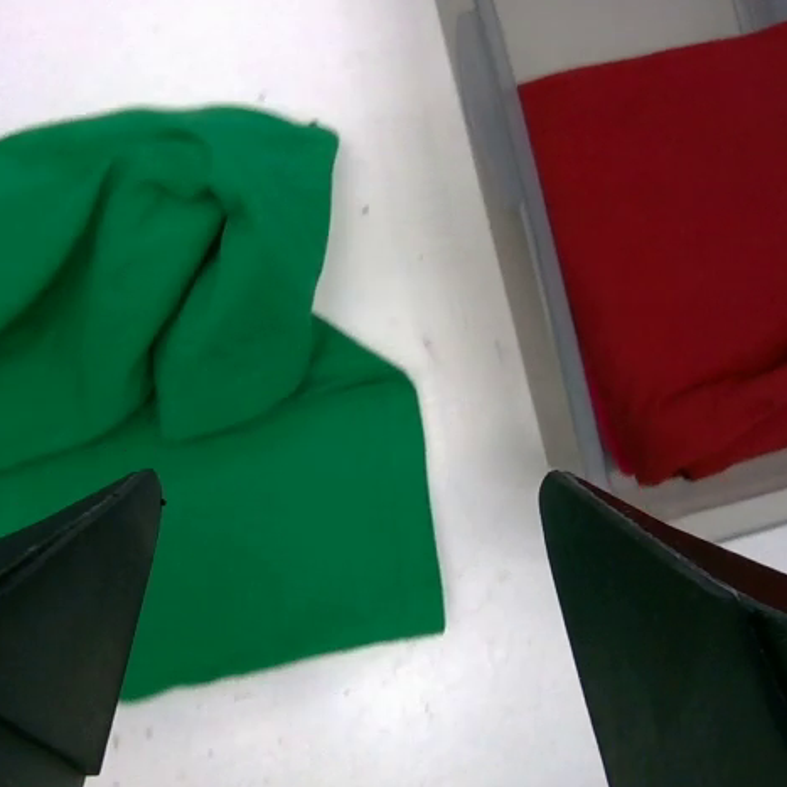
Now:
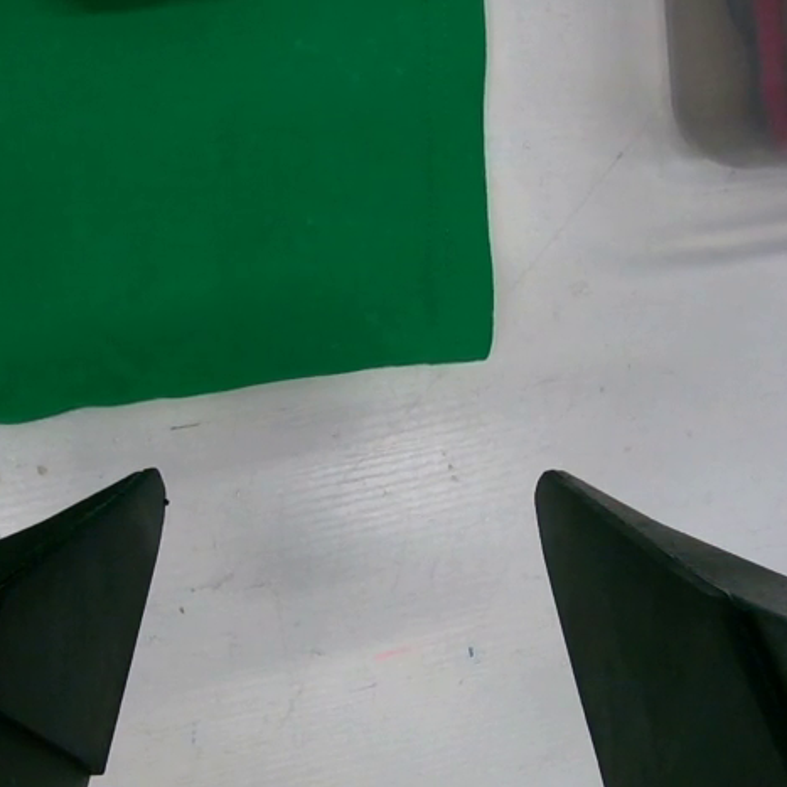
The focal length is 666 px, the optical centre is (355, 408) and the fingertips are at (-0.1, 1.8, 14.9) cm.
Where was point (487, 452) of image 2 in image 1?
[452, 694]
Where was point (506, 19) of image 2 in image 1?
[435, 419]
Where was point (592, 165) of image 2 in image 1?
[500, 494]
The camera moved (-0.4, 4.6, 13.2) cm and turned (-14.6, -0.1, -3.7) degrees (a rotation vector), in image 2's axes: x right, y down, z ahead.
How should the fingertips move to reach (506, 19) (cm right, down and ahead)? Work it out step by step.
Same point in image 1: (435, 419)
Lens distortion: small
Without the rotation = (435, 419) rotated by (14.6, 0.1, 3.7) degrees = (443, 252)
Parallax in y = 252 - 19 = 233 px
Pixels from centre = 252 - 408 = -156 px
Depth = (focal length × move down - pixels from centre × move ahead) / parallax = (666 × 4.6 - (-156) × 13.2) / 233 = (3063.6 - (-2059.2)) / 233 = 5122.8 / 233 = 22.0 cm
Right of the camera ≈ 5.0 cm
Down from the camera ≈ -13.0 cm
Offset = (right, down, depth) - fingertips = (5.0, -13.0, 22.0) - (-0.1, 1.8, 14.9) = (5.1, -14.8, 7.1) cm
Would the fingertips close on that exact spot? no
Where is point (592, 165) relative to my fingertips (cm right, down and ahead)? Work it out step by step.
Same point in image 1: (500, 494)
Lens distortion: small
Without the rotation = (500, 494) rotated by (14.6, 0.1, 3.7) degrees = (501, 333)
Parallax in y = 333 - 165 = 168 px
Pixels from centre = 333 - 408 = -75 px
Depth = (focal length × move down - pixels from centre × move ahead) / parallax = (666 × 4.6 - (-75) × 13.2) / 168 = (3063.6 - (-990)) / 168 = 4053.6 / 168 = 24.1 cm
Right of the camera ≈ 8.7 cm
Down from the camera ≈ -8.9 cm
Offset = (right, down, depth) - fingertips = (8.7, -8.9, 24.1) - (-0.1, 1.8, 14.9) = (8.8, -10.7, 9.2) cm
Would the fingertips close on that exact spot? no
